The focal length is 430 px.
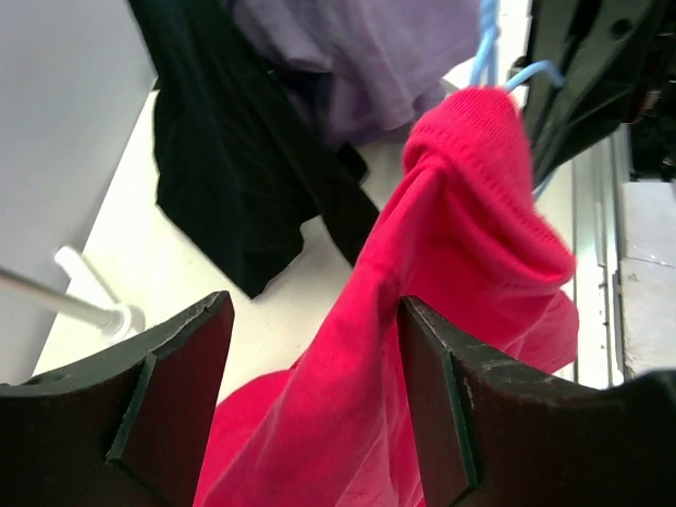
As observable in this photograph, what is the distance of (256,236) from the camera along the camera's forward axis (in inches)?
18.04

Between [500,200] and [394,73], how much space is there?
0.251m

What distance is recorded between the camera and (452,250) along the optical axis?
5.80 inches

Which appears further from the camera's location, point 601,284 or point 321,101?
point 321,101

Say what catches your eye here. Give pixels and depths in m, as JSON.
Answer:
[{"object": "black garment", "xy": [238, 176], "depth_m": 0.396}, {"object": "lavender garment", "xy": [358, 46], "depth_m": 0.332}]

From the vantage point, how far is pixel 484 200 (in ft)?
0.424

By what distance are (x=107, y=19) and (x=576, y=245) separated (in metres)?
0.791

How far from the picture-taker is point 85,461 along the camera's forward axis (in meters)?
0.064

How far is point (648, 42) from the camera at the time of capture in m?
0.203

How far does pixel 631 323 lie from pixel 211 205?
495 millimetres

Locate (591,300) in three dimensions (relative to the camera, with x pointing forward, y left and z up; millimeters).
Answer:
(443, -262, -49)

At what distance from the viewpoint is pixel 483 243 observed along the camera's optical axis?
139 mm

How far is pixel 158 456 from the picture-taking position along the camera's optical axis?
8.9 cm

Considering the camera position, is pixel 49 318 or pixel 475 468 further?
pixel 49 318

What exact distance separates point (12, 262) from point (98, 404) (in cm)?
67.9

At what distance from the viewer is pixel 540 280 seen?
0.470ft

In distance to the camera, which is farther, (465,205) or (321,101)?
(321,101)

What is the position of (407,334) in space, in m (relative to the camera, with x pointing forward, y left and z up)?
(0.131, -0.021, -0.025)
